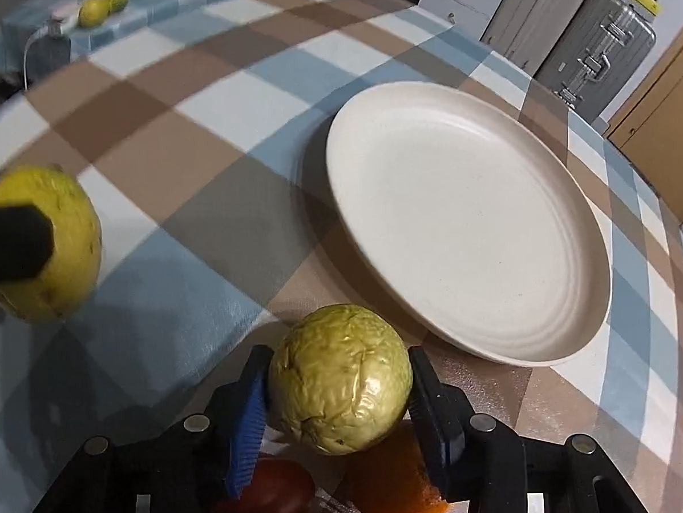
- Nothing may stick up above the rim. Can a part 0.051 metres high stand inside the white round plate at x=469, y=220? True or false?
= False.
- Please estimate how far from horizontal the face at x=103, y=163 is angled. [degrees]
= 0
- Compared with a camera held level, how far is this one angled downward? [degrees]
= 57
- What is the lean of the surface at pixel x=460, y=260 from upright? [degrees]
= 90
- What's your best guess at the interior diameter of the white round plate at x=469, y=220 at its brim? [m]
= 0.191
